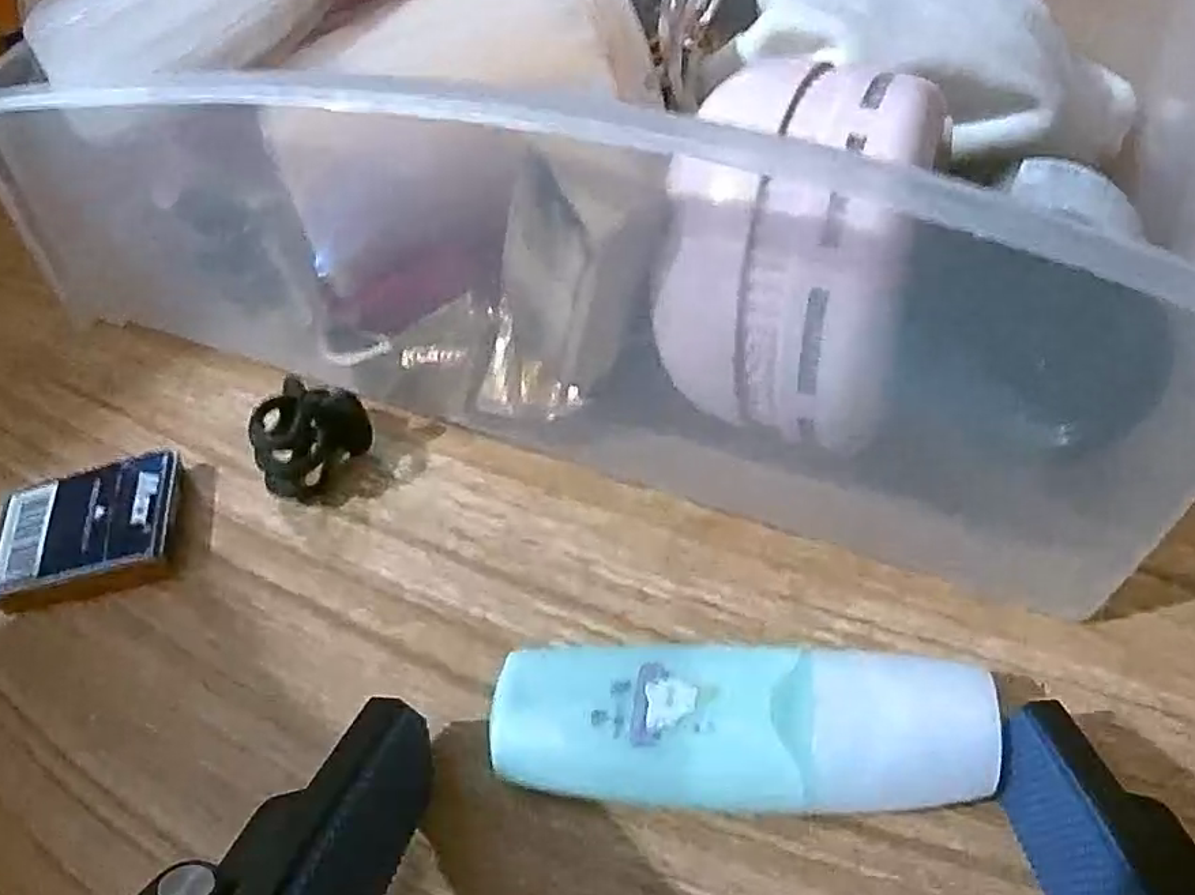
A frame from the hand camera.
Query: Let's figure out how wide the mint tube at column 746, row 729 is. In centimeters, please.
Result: Best guess: 2.3cm.
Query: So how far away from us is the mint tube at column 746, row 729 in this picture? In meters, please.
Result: 0.107m or so.
